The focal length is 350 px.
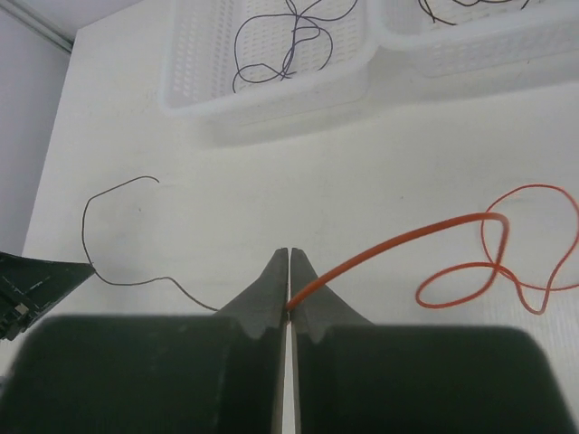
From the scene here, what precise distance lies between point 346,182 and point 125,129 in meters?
0.420

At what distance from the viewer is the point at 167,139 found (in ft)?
1.807

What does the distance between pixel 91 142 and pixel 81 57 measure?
23.5cm

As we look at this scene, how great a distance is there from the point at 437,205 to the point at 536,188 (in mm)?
85

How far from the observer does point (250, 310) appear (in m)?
0.084

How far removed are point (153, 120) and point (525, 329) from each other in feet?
1.876

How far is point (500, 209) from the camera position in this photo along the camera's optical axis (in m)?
0.327

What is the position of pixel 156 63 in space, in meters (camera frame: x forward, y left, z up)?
(0.614, 0.234, 0.277)

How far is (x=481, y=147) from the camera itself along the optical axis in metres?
0.348

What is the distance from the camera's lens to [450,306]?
12.79 inches

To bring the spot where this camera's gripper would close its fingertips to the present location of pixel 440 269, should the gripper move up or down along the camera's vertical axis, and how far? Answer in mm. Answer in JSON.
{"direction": "down", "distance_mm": 29}

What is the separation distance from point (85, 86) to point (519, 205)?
77.1cm

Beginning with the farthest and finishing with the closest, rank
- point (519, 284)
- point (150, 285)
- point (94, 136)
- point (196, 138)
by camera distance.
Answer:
point (94, 136) > point (196, 138) > point (150, 285) > point (519, 284)

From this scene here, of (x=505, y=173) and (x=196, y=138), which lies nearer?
(x=505, y=173)

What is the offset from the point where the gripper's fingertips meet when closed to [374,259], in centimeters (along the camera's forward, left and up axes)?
(21.7, -8.9, -2.2)

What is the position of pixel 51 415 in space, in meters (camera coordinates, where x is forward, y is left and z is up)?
(0.028, 0.019, -0.016)

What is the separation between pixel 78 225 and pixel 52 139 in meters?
0.238

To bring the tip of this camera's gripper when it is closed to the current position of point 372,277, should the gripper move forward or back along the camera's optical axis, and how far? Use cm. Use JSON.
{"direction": "forward", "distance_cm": 21.3}

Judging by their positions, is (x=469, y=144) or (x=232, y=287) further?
(x=232, y=287)

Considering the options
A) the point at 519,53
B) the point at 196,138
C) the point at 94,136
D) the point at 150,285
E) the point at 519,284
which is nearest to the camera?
the point at 519,284

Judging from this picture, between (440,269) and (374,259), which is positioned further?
(374,259)

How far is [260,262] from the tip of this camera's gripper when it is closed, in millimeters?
278

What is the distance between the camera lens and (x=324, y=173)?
0.417 meters

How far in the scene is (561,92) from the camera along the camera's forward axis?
330 millimetres

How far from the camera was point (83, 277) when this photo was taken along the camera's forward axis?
386 mm

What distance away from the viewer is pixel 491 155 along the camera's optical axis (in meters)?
0.343

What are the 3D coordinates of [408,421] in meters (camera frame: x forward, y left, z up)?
(0.028, -0.009, -0.016)
